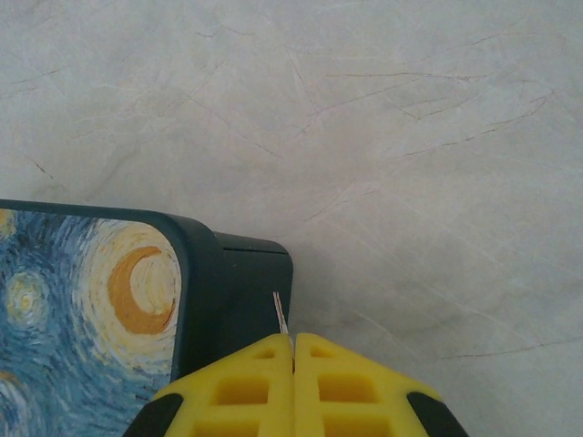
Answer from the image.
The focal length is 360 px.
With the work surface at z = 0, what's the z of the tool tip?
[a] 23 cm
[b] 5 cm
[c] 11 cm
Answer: [b]
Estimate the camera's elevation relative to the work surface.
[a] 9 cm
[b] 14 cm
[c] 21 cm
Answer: [b]
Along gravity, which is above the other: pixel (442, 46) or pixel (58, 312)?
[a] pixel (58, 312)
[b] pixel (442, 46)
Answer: [a]
